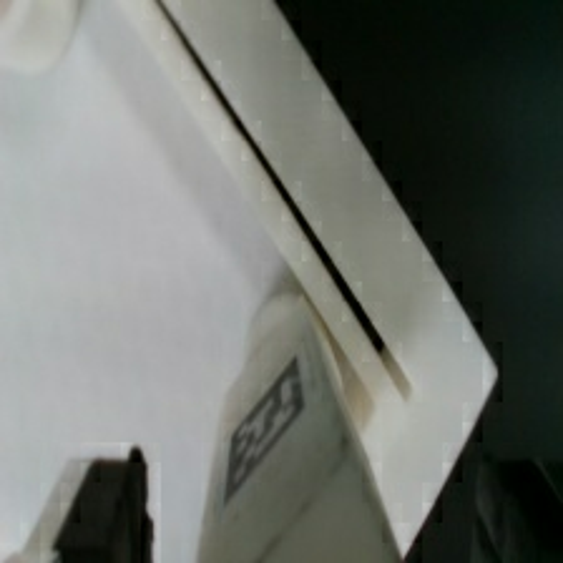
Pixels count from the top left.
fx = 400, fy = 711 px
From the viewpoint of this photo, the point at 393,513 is 0.13 m away.
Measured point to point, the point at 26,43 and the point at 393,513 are 0.14 m apart.
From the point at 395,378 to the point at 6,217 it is 0.13 m.
